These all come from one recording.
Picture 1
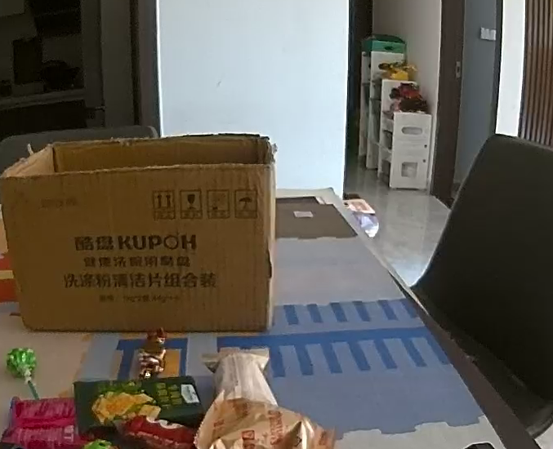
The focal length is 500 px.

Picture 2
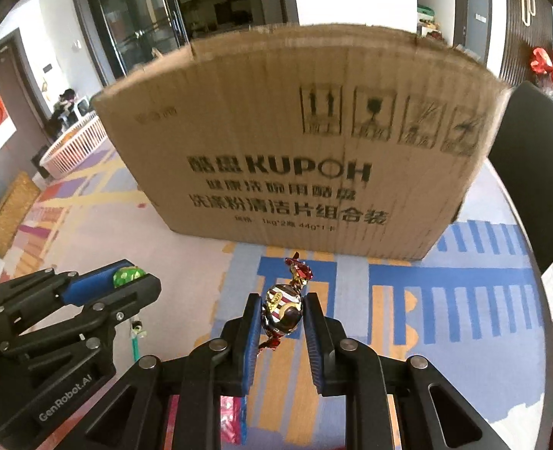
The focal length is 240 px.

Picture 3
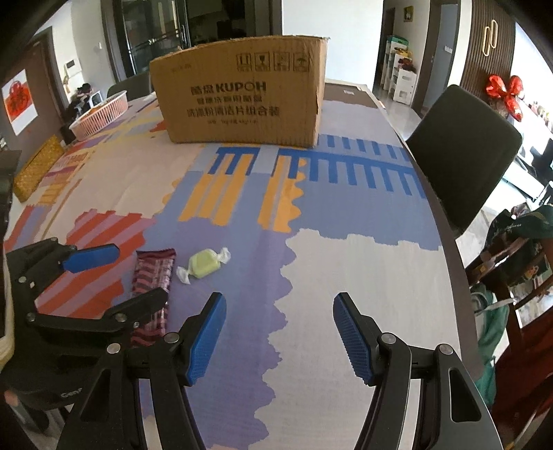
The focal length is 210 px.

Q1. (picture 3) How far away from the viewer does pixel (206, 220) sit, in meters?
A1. 0.201 m

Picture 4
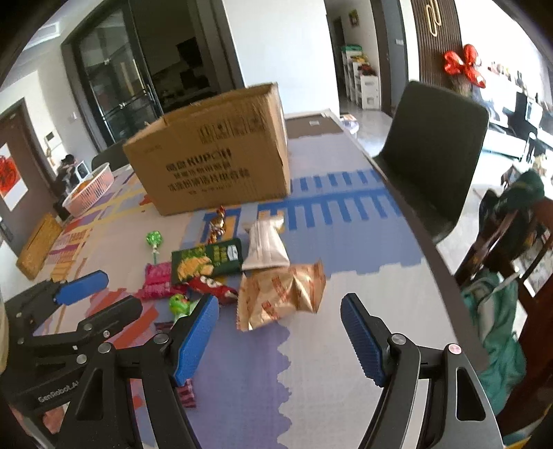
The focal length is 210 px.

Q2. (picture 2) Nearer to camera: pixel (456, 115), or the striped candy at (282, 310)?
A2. pixel (456, 115)

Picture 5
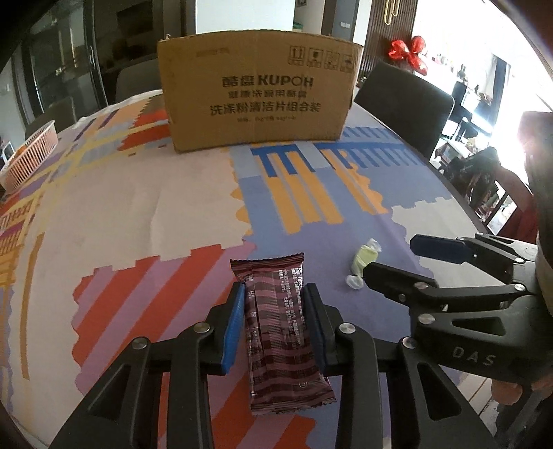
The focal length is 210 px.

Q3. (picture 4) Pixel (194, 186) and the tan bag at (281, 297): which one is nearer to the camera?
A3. the tan bag at (281, 297)

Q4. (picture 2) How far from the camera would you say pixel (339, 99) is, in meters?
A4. 0.082 m

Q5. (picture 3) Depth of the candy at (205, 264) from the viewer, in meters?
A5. 0.164 m

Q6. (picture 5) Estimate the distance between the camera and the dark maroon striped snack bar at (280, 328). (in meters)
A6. 0.103 m

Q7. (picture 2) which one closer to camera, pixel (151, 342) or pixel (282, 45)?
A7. pixel (282, 45)

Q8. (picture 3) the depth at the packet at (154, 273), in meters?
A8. 0.160 m

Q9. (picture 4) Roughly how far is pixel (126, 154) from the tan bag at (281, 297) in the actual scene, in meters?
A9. 0.303 m

